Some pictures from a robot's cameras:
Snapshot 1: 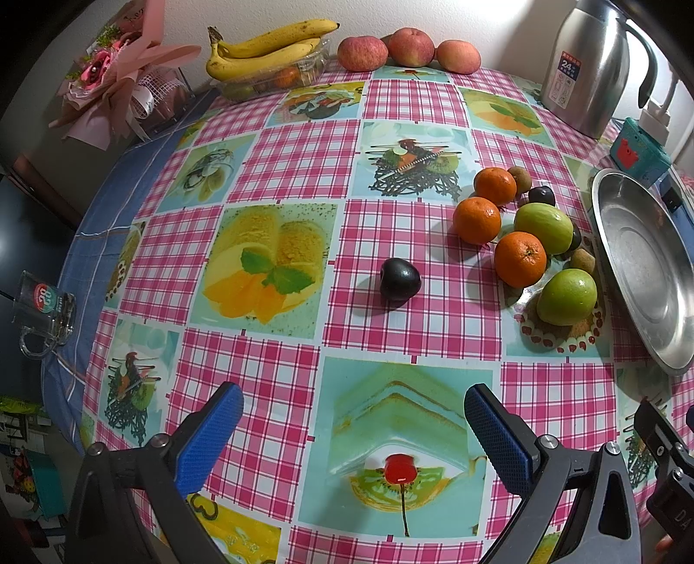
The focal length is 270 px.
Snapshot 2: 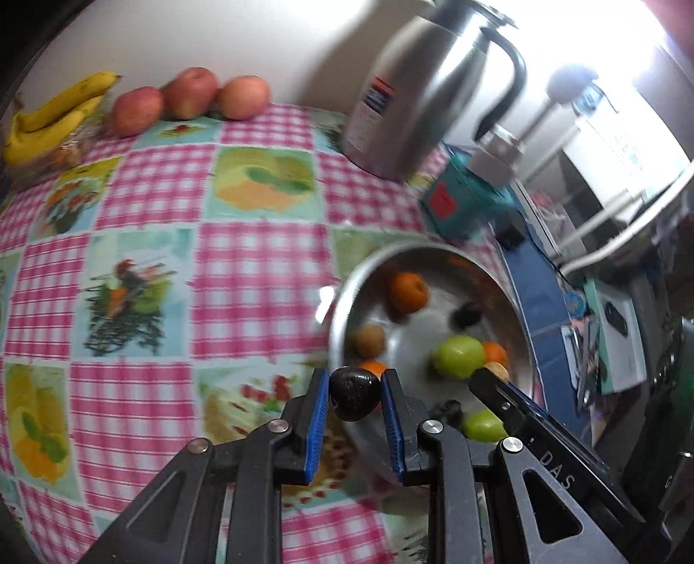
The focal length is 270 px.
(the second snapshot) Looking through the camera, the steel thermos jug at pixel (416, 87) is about 207 mm away.
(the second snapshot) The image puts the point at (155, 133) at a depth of 224 mm.
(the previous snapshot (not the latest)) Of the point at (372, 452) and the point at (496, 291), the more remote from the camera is the point at (496, 291).
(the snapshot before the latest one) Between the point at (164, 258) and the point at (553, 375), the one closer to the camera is the point at (553, 375).
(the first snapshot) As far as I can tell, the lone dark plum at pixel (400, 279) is 166 mm from the camera.
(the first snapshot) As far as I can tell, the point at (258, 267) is 206 mm from the camera.
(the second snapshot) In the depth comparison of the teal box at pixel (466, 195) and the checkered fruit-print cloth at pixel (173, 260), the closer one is the checkered fruit-print cloth.
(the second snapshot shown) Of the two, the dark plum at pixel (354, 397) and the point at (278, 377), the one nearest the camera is the dark plum at pixel (354, 397).
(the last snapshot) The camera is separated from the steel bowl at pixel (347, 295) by 197 mm.
